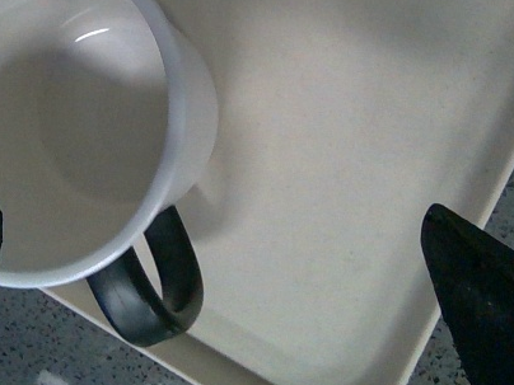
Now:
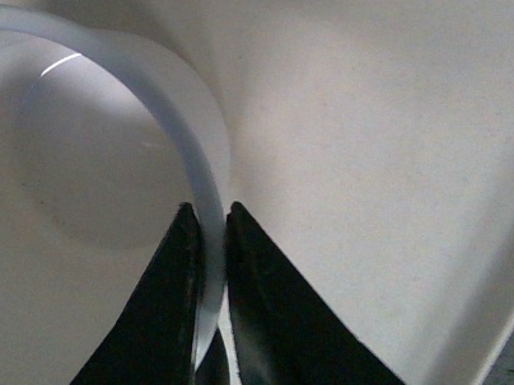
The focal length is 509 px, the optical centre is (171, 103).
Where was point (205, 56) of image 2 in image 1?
[202, 37]
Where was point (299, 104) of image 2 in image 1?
[279, 79]
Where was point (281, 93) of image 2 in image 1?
[265, 69]
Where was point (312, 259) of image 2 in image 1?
[288, 216]
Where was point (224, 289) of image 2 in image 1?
on the gripper
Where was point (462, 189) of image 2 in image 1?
[419, 154]
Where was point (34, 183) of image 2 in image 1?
[49, 139]
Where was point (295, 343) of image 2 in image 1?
on the gripper
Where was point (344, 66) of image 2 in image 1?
[317, 47]
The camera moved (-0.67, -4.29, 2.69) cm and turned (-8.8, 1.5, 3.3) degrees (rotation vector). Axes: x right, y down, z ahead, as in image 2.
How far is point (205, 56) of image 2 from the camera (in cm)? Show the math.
Match in image 1: (202, 37)
Lens distortion: small
Without the rotation = (202, 37) rotated by (8.8, -1.5, -3.3) degrees = (183, -46)
Disparity in y = -46 - 56 = -102 px
Pixels from centre = -46 - 103 = -149 px
Depth = (focal length * move down - pixels from centre * move ahead) / disparity = (509 * (-4.29) - (-149) * 2.69) / (-102) = (-2183.61 - (-400.81)) / (-102) = -1782.8 / (-102) = 17.5 cm
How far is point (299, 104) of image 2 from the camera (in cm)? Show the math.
Match in image 1: (279, 79)
Lens distortion: small
Without the rotation = (279, 79) rotated by (8.8, -1.5, -3.3) degrees = (263, -6)
Disparity in y = -6 - 104 = -110 px
Pixels from centre = -6 - 103 = -109 px
Depth = (focal length * move down - pixels from centre * move ahead) / disparity = (509 * (-4.29) - (-109) * 2.69) / (-110) = (-2183.61 - (-293.21)) / (-110) = -1890.4 / (-110) = 17.2 cm
